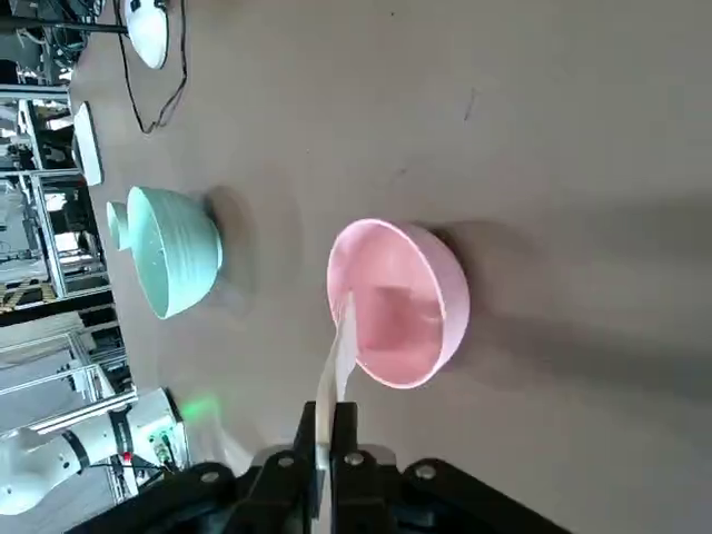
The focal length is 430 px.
The distance between the lens and the pink bowl @ (398, 302) is 0.345 m.
The distance between the lens and the spot at (384, 83) is 0.332 m.
The distance between the lens and the spot at (404, 157) is 0.331 m.
The distance between the lens and the spoon @ (344, 345) is 0.178 m.
The distance between the lens and the spot at (472, 148) is 0.282 m.
The distance between the lens and the spot at (374, 288) is 0.350 m.
The spot at (401, 385) is at a depth of 0.297 m.
